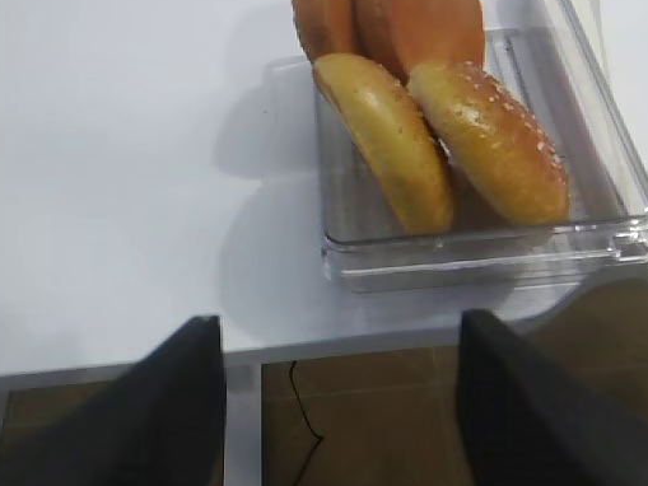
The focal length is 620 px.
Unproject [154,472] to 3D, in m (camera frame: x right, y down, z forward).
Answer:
(-0.022, 0.030, 0.083)

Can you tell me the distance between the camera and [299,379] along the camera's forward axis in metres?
1.132

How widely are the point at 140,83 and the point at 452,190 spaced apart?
0.235 m

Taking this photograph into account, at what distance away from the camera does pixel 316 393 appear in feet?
3.658

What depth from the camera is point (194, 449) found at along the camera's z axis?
0.102 metres

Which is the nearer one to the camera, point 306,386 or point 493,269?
point 493,269

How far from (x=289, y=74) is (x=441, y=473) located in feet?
2.709

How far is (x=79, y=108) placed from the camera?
0.387 m

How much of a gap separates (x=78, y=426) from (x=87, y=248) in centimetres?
26.5

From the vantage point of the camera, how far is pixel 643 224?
9.81 inches

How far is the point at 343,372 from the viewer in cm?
113.3

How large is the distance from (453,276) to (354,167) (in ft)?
0.300

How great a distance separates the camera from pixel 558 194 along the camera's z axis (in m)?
0.249

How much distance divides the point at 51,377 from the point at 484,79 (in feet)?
0.766

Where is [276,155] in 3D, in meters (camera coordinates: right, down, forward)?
(-0.026, -0.049, 0.350)

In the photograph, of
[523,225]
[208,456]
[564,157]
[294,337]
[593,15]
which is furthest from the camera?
[593,15]

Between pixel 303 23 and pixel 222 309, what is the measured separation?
14.0cm

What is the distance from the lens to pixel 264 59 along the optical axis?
39.6 cm

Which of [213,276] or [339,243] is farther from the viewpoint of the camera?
[213,276]

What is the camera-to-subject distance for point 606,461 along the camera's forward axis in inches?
2.66

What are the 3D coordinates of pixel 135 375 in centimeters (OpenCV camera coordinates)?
(-2.8, 2.0, 9.3)

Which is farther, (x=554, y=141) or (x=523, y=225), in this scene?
(x=554, y=141)

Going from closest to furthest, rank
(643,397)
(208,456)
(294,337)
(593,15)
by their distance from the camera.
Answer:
(208,456), (294,337), (593,15), (643,397)
